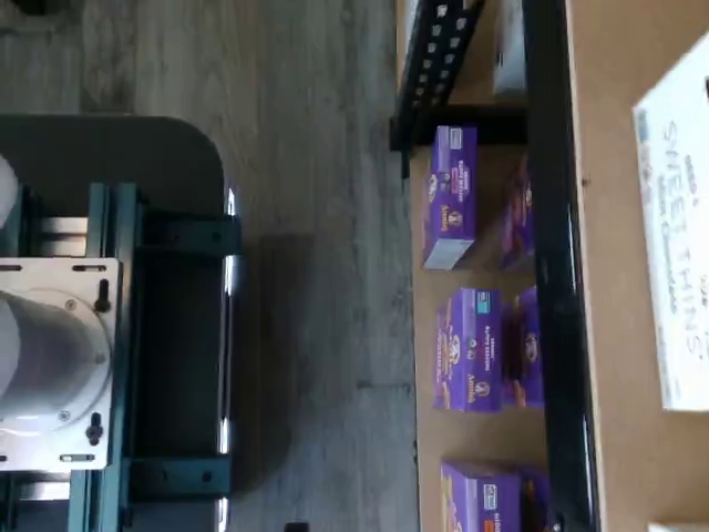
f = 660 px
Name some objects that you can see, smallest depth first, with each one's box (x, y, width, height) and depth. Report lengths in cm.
1. white cardboard box: [634, 35, 75, 376]; 28.4 cm
2. purple snack box: [441, 462, 81, 70]; 72.7 cm
3. purple snack box: [434, 288, 69, 124]; 75.4 cm
4. purple snack box: [422, 126, 55, 143]; 78.5 cm
5. purple snack box: [503, 287, 41, 120]; 82.3 cm
6. purple snack box: [502, 156, 33, 113]; 88.3 cm
7. white cardboard box: [493, 0, 33, 95]; 96.7 cm

